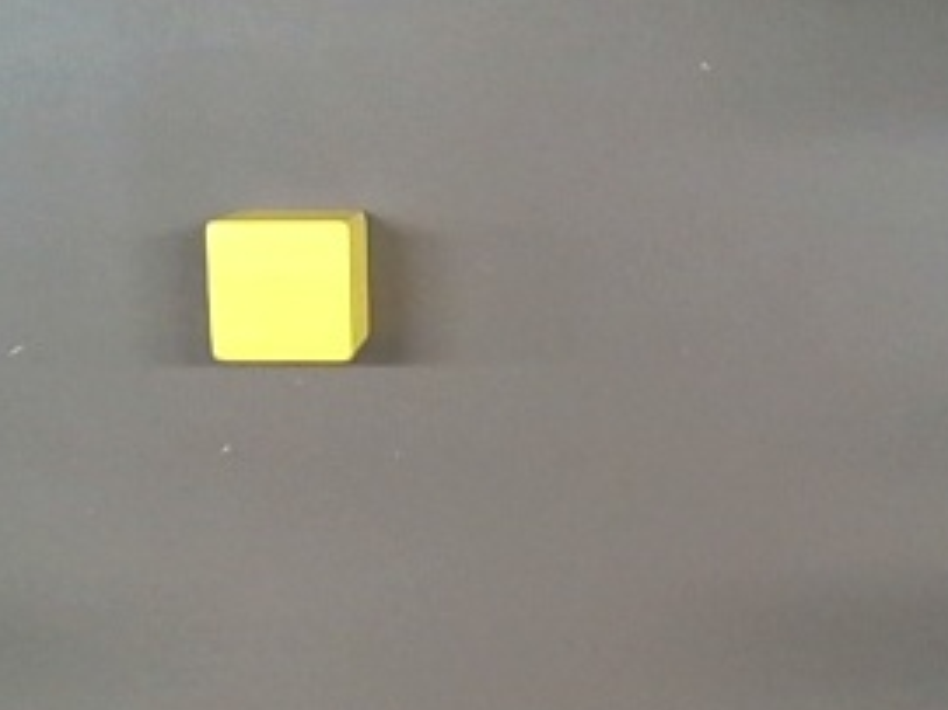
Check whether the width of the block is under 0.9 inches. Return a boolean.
False
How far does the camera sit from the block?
18.5 inches.
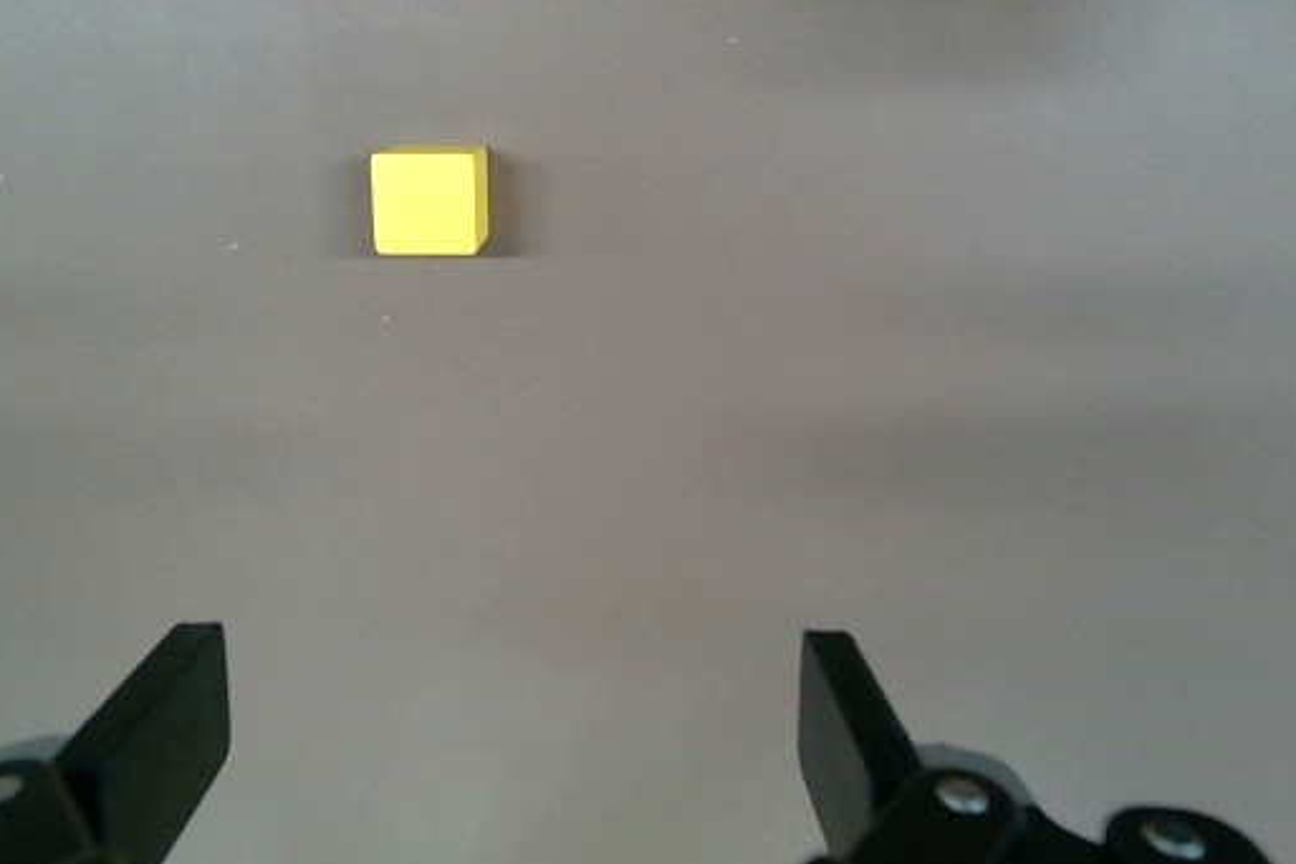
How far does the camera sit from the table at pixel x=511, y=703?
23.1 inches.
